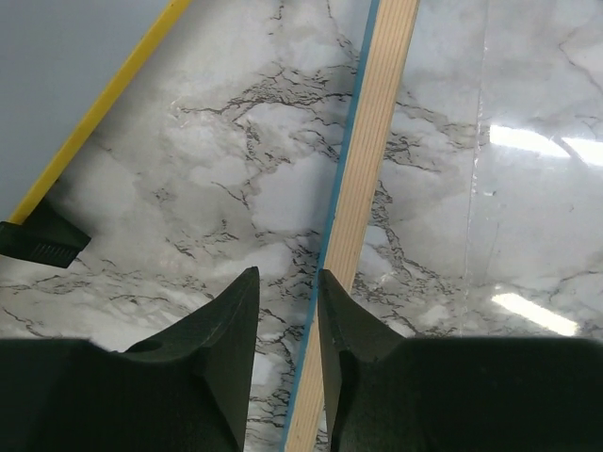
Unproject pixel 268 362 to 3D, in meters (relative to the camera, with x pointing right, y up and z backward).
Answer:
(-0.020, -0.075, -0.210)

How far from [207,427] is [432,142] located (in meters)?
0.158

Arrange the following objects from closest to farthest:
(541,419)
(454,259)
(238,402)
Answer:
(541,419) < (238,402) < (454,259)

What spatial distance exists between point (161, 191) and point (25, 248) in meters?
0.060

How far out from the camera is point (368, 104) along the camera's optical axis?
0.156 metres

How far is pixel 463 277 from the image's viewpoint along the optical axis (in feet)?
0.659

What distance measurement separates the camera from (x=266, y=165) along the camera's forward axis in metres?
0.178

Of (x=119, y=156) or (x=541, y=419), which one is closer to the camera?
(x=541, y=419)

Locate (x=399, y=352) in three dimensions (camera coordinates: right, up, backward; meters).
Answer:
(0.010, -0.012, -0.037)

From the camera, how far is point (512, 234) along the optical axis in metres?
0.195

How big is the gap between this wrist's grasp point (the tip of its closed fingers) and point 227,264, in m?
0.054

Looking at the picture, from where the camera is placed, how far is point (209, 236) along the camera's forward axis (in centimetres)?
18.7

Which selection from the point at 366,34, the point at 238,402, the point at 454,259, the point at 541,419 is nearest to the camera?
the point at 541,419

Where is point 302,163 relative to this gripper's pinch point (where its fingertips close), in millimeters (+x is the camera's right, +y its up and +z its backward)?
(6, 51, -30)

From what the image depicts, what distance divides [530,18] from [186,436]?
0.678 feet

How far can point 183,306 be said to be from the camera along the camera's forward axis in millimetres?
198

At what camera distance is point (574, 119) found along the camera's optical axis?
0.587 ft

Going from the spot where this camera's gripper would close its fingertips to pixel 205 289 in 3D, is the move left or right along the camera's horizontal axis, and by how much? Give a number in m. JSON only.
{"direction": "left", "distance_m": 0.046}

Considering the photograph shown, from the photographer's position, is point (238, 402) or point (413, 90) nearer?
point (238, 402)

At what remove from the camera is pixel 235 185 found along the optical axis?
18.0 centimetres

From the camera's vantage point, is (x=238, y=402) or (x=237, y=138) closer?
(x=238, y=402)

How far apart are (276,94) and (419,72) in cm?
6.7

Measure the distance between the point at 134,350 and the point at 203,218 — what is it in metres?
0.120

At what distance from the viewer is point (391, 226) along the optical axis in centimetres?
19.0

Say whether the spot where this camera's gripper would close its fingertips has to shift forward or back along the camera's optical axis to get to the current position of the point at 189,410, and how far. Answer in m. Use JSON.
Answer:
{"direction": "back", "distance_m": 0.090}

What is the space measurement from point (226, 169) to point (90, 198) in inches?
2.67

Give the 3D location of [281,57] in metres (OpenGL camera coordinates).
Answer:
(-0.010, 0.077, -0.165)
